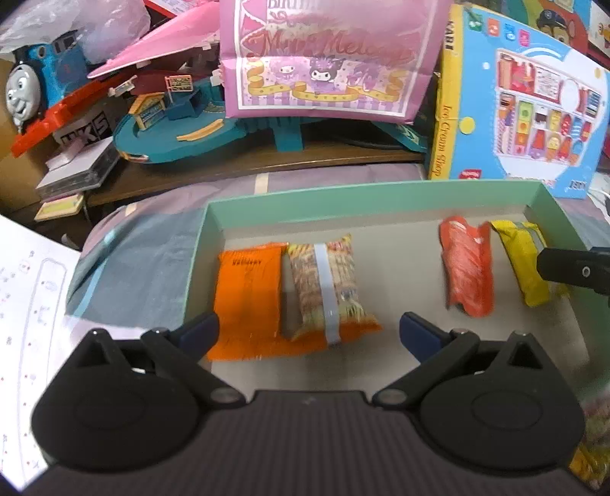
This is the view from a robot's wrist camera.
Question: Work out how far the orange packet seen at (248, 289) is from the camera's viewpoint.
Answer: 232 millimeters or so.

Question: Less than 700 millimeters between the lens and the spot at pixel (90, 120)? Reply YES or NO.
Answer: YES.

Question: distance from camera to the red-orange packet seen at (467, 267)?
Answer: The red-orange packet seen at (467, 267) sits about 230 millimeters away.

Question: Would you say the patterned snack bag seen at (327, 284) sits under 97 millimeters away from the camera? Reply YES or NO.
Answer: NO.

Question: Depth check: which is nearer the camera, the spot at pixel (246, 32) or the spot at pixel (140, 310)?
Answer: The spot at pixel (246, 32), by the look of it.

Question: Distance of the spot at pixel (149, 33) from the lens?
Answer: Roughly 331 millimeters from the viewpoint.

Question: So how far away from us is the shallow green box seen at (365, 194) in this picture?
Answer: It's 265 millimeters away.

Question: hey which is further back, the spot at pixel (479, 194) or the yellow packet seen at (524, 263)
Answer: That's the spot at pixel (479, 194).

